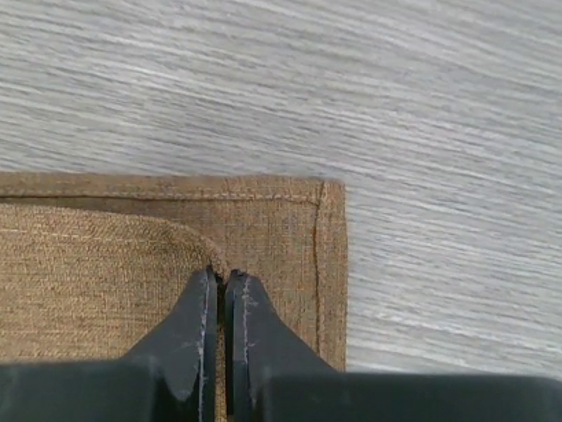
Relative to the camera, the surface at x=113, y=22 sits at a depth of 20cm.
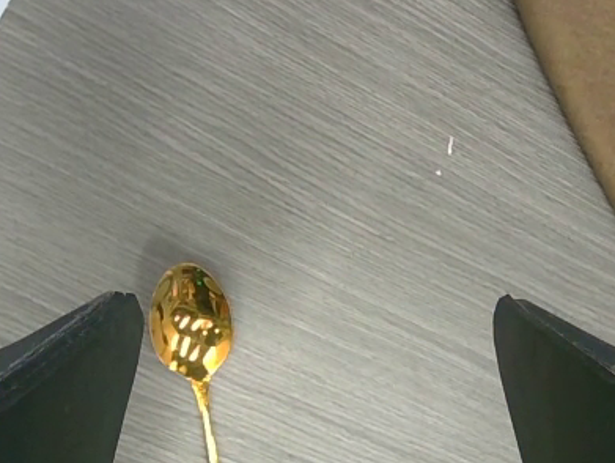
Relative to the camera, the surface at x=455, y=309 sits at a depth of 36cm.
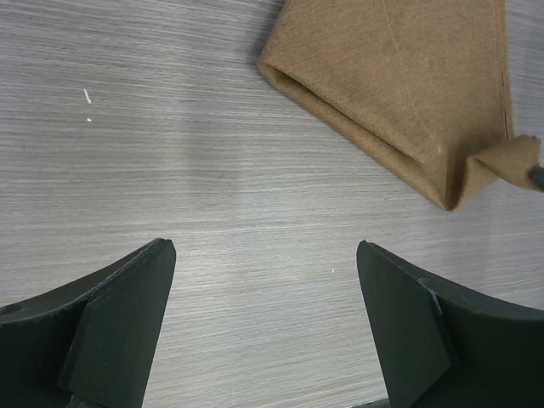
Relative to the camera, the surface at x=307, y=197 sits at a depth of 33cm.
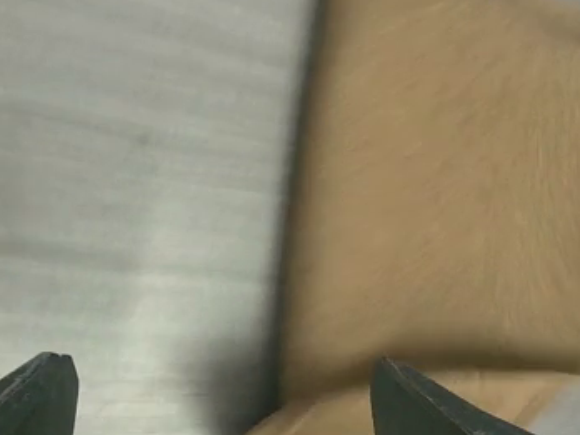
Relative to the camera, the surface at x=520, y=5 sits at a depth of 36cm.
